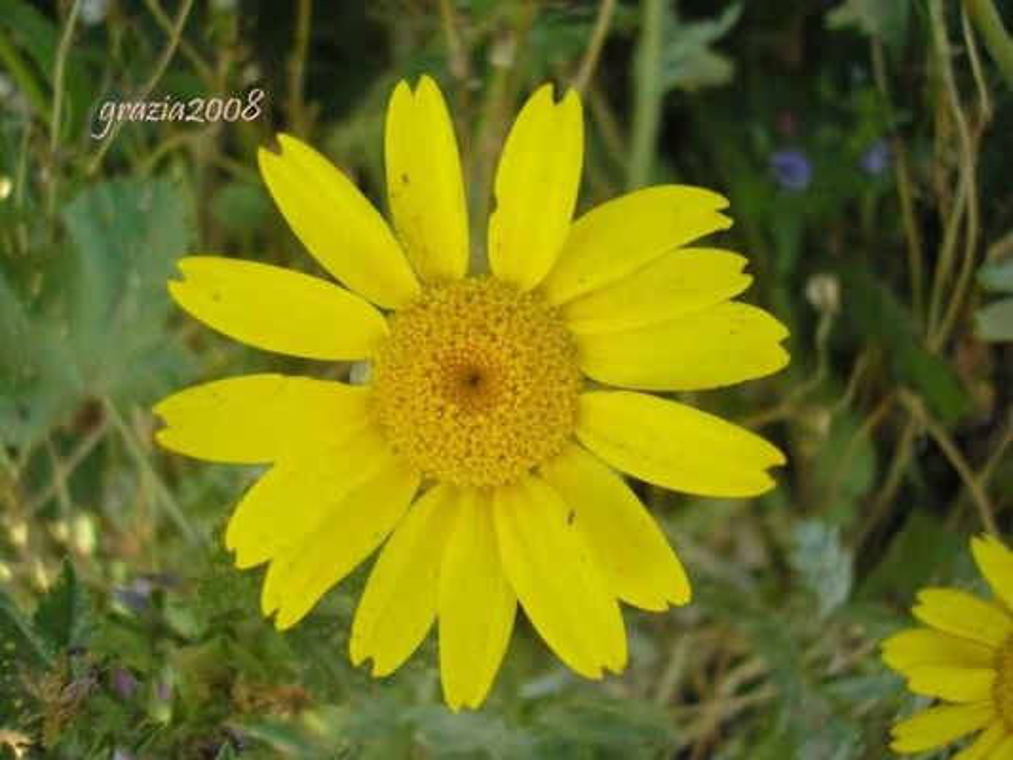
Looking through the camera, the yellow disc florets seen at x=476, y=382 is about nineteen centimetres away.
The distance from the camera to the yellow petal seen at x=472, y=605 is twenty centimetres.
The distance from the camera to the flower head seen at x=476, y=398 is nineteen centimetres.
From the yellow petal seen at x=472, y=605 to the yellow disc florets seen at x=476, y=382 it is two centimetres.
